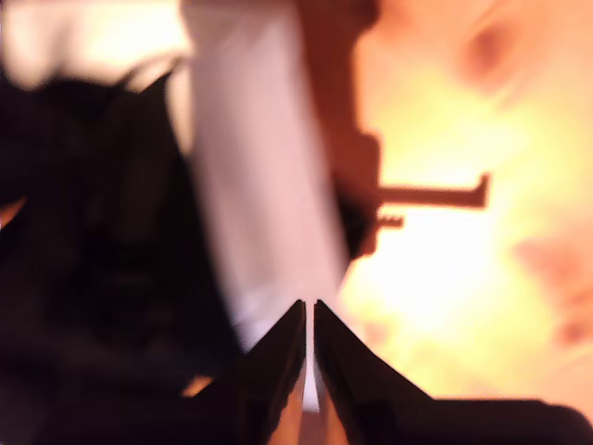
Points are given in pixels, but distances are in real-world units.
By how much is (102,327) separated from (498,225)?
0.246 meters

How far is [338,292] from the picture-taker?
246mm

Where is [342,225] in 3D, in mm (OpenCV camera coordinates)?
(23, 2, 239)

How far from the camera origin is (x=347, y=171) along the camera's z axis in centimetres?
23.3

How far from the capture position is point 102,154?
25.4 centimetres

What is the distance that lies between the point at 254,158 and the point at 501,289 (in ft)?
0.507

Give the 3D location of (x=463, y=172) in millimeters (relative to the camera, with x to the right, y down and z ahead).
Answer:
(85, -26, 223)

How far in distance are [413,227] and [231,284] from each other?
0.370 ft

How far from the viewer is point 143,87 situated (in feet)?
0.797

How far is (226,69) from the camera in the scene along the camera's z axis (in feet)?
0.765

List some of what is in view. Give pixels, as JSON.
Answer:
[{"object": "white band", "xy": [259, 184]}]

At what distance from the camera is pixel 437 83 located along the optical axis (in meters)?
0.218

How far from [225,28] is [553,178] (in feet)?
0.621

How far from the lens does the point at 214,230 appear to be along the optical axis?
0.250m

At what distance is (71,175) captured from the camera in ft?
0.846
